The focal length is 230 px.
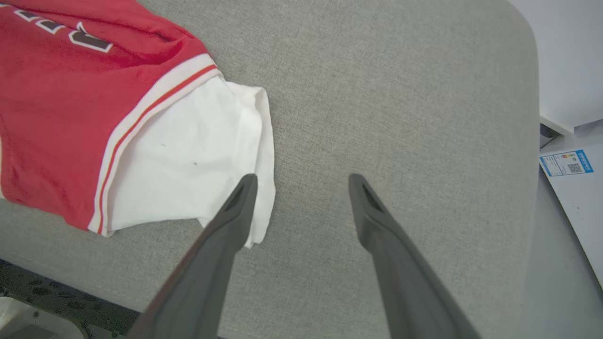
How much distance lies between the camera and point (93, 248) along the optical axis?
167 mm

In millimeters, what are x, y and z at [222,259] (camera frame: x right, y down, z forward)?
(-24, 28, 70)

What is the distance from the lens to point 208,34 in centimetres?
19.7

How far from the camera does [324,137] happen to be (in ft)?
0.67

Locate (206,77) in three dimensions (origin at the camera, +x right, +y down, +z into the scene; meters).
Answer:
(-0.071, -0.067, 0.172)

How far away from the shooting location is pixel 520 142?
25.8 centimetres

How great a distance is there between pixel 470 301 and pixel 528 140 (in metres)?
0.20

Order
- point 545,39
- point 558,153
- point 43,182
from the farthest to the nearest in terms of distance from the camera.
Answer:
point 558,153 → point 545,39 → point 43,182

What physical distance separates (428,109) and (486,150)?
0.265 ft

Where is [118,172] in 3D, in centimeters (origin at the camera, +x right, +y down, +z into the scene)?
(-13.2, 0.4, 16.3)

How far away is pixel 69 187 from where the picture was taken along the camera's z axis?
0.16 metres

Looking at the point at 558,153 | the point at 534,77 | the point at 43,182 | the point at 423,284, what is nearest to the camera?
the point at 423,284

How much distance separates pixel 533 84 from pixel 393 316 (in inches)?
15.33

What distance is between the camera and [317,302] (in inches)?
7.37

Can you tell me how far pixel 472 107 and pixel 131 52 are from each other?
32.7 cm

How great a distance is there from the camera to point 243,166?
17.6cm

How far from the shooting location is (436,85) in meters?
0.24

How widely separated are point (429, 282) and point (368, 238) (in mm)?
27

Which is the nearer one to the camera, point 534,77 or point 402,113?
point 402,113

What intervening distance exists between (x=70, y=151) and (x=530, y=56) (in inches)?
20.54

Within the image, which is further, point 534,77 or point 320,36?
point 534,77

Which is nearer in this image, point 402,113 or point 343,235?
point 343,235

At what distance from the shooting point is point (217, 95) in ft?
0.56
